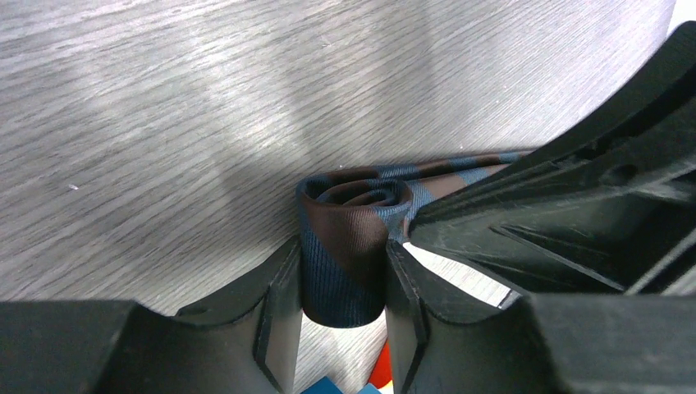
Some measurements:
what depth is point 505,341 at
Measure in centimeters. 3.9 centimeters.
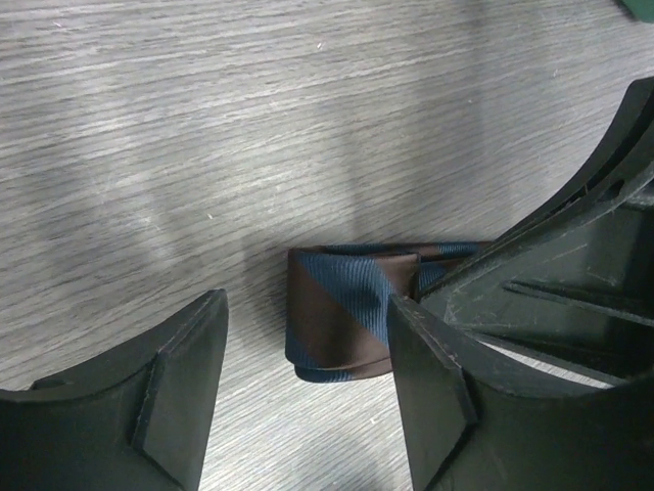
what depth is point 124,30 at
Measure in centimeters. 13.3 centimeters.
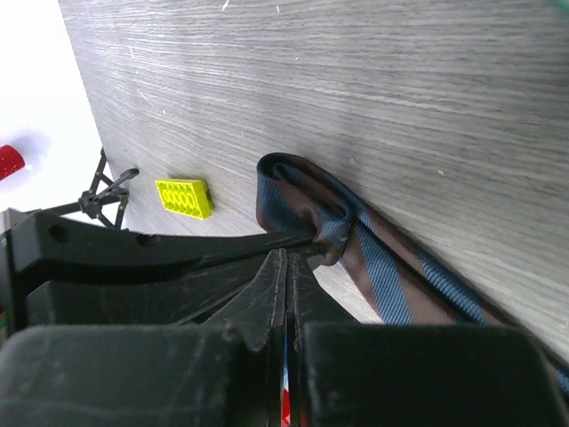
what depth is point 90,301 at
Measure in centimeters. 12.6 centimeters.
